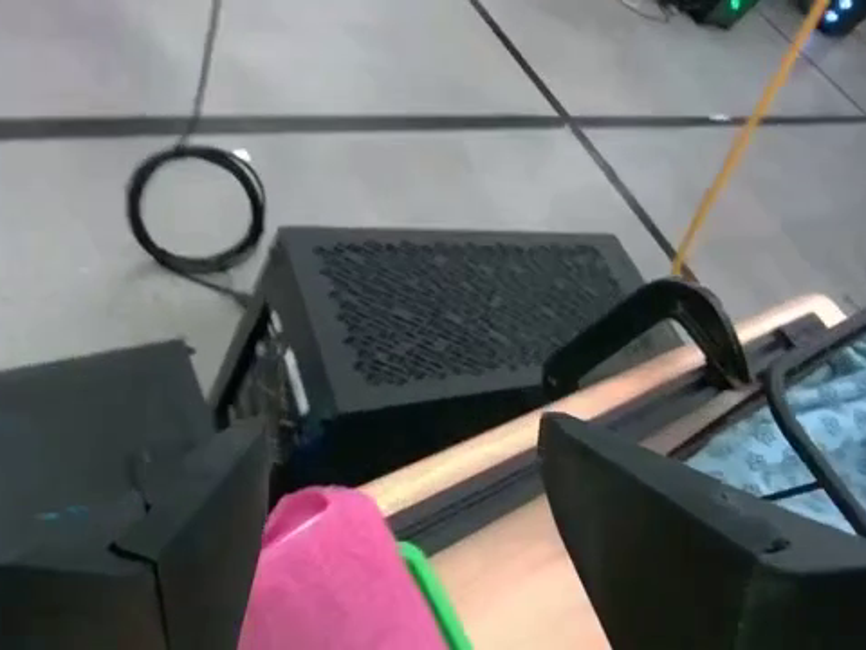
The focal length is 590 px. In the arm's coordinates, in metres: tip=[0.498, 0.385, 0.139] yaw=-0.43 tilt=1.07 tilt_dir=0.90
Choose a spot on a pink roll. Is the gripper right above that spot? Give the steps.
Pink roll: at (334, 564)
Going straight down, the gripper lands at: (281, 552)
Gap right in the image ≈ 0.014 m
Gap up in the image ≈ -0.002 m
Image right, in the arm's axes = (cos(yaw), sin(yaw)) = (cos(-0.43), sin(-0.43)) = (0.909, -0.417)
Image up, in the arm's axes = (-sin(yaw), cos(yaw)) = (0.417, 0.909)
Move = gap right × image right + gap up × image up = 0.014 × (0.909, -0.417) + (-0.002) × (0.417, 0.909) = (0.012, -0.008) m
Goal = tip + move = (0.498, 0.385) + (0.012, -0.008) = (0.510, 0.377) m
Distance to move = √(0.012² + (-0.008)²) = 0.014 m
Lined up (within 0.02 m)? 0.014 < 0.02, so yes
